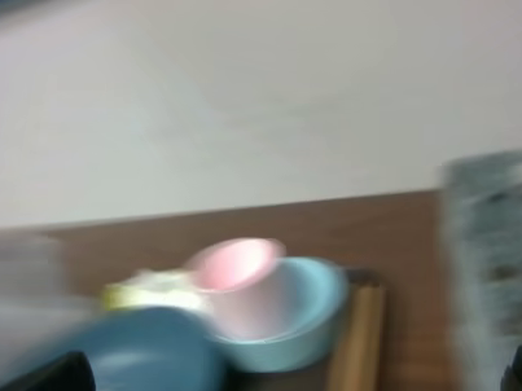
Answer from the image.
1. For the next grasp on the pink cup, shift left or shift right?
Left
2. How far must the end effector move forward until its tips are level with the light-blue bowl seen at (284, 354) in centimetres?
19.3 centimeters
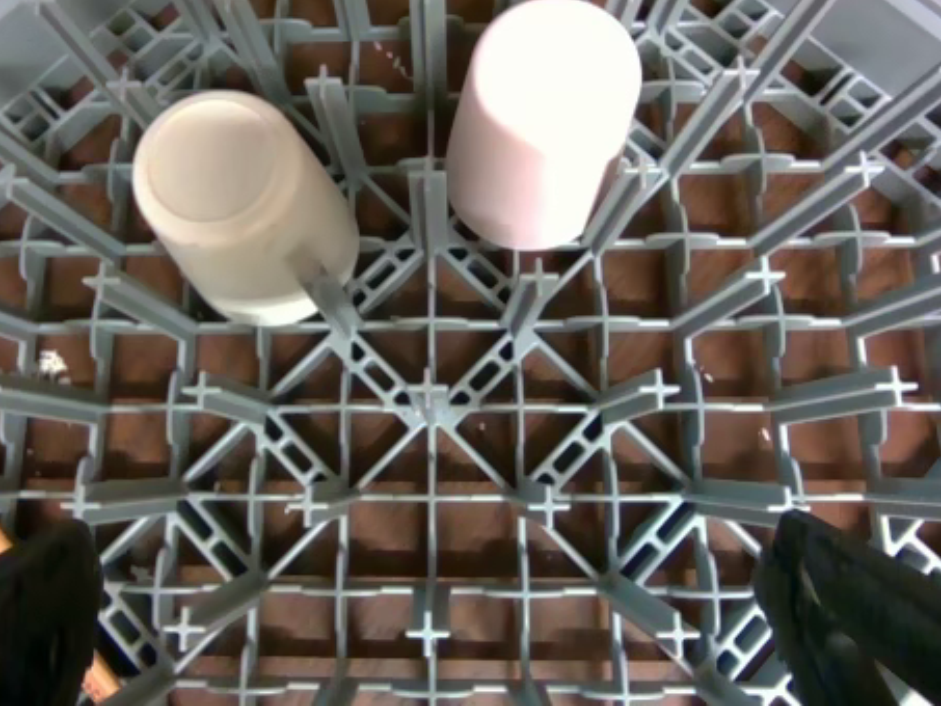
3. For the next grasp on the white cup seen at (244, 206), shift left or shift right?
Left
4. How far must the end effector move forward until its tips are level with the white cup seen at (244, 206) in centimetres?
14.3 centimeters
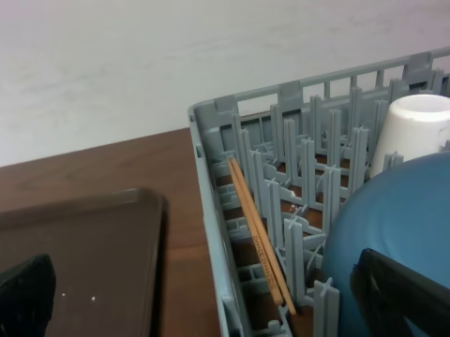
5. For the next grasp on the dark brown serving tray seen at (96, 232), shift left or shift right?
Left
6. How far must the end effector move forward until its tips are level with the grey rack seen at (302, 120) in centimetres?
36.9 centimeters
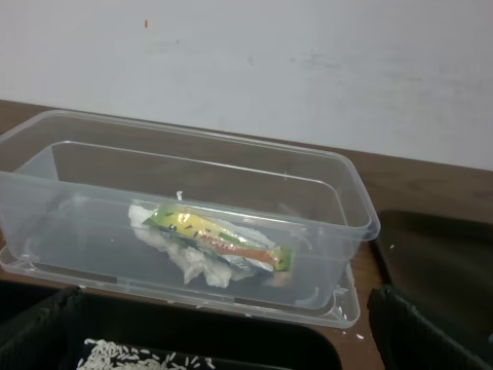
7. For the next grasp on the black tray seen at (469, 267), shift left or shift right?
Right
8. How far must the end effector move forward until its tips are level with the black tray seen at (469, 267) in centimetres?
22.3 centimeters
